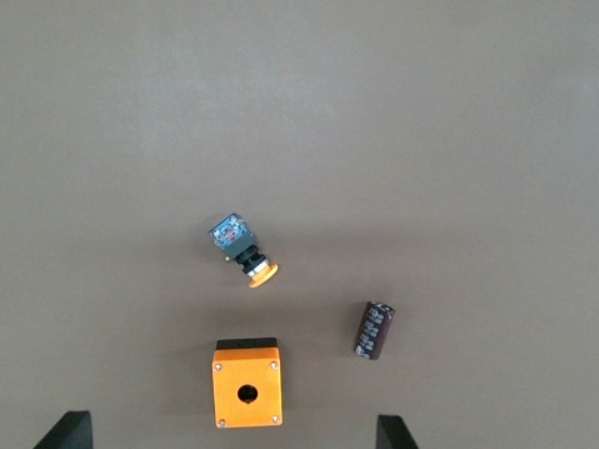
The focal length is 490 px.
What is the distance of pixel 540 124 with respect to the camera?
0.554m

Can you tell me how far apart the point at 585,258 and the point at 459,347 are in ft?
0.587

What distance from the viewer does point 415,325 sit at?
57.4 cm

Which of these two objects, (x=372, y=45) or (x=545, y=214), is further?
(x=545, y=214)

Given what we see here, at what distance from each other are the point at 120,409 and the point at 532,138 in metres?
0.568

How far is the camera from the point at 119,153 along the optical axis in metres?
0.515

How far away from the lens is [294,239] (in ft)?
1.791

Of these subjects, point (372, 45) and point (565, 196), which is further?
point (565, 196)

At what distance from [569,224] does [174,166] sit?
454 millimetres

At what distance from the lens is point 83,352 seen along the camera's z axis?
0.541 metres

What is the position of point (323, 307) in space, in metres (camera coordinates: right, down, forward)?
(0.027, 0.096, 0.560)

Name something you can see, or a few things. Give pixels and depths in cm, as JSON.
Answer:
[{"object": "orange-capped button", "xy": [244, 253], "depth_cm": 51.7}, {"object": "orange cube", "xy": [245, 387], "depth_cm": 52.2}, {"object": "small dark cylinder", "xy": [374, 330], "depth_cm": 54.3}]

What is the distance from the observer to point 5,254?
20.38 inches

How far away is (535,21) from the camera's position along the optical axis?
53.8 cm

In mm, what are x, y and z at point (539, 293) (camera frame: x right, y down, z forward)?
(283, 82, 582)

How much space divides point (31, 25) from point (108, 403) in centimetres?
42.5

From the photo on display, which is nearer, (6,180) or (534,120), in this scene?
(6,180)

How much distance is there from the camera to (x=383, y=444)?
137 mm
